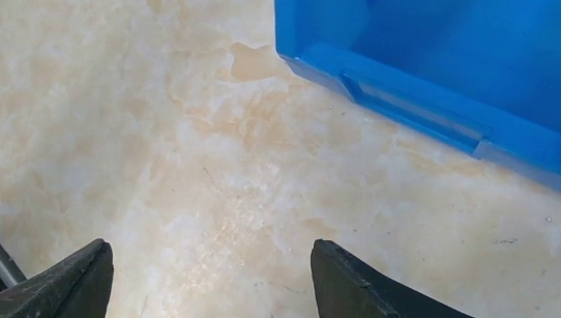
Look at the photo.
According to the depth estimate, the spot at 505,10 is 10.3 inches from the camera.
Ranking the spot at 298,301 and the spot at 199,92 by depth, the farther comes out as the spot at 199,92.
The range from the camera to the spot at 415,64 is 10.7 inches.
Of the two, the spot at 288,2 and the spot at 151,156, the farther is the spot at 151,156.
